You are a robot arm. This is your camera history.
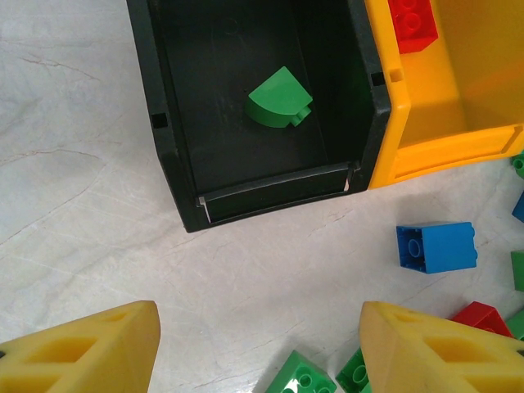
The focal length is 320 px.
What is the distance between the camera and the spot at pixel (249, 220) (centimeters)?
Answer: 23.1 centimeters
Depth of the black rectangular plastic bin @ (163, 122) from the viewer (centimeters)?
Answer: 14.9 centimeters
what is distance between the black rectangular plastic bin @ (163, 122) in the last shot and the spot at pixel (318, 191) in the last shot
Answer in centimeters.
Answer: 10.3 centimeters
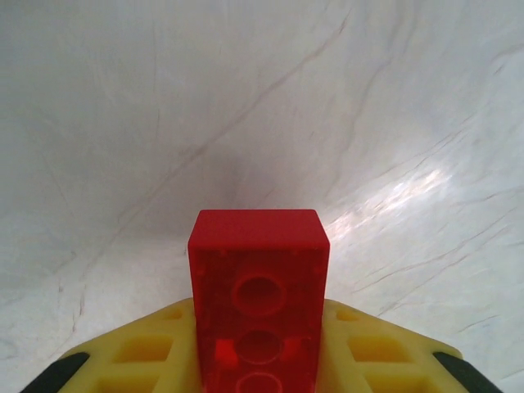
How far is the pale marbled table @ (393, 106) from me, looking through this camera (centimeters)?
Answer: 10.9 centimeters
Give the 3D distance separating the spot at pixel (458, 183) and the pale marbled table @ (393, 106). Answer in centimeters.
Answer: 4.0 centimeters
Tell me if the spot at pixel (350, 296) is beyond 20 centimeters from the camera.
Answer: No
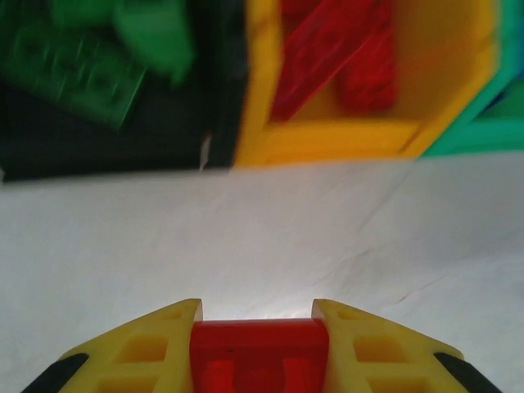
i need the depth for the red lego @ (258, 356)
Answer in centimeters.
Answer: 6.9 centimeters
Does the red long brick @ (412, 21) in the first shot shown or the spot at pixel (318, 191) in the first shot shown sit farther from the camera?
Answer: The red long brick @ (412, 21) in the first shot shown
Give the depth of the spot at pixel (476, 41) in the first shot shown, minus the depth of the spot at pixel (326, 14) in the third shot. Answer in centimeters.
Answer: 5.1 centimeters
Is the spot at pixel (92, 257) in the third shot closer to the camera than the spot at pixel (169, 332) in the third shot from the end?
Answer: Yes
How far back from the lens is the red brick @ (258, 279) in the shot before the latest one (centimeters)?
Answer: 7.2 centimeters
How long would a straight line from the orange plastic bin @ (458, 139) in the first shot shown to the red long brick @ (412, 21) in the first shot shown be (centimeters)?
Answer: 9.7 centimeters
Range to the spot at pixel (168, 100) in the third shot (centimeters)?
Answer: 18.5 centimeters
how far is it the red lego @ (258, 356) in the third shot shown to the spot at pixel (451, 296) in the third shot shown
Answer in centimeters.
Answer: 26.1 centimeters
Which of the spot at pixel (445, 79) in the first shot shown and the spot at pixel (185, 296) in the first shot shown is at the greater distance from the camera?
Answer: The spot at pixel (445, 79) in the first shot shown
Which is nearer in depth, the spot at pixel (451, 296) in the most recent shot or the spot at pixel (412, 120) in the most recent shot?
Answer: The spot at pixel (412, 120) in the most recent shot
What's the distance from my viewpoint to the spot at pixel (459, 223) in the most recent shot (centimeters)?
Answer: 26.1 centimeters
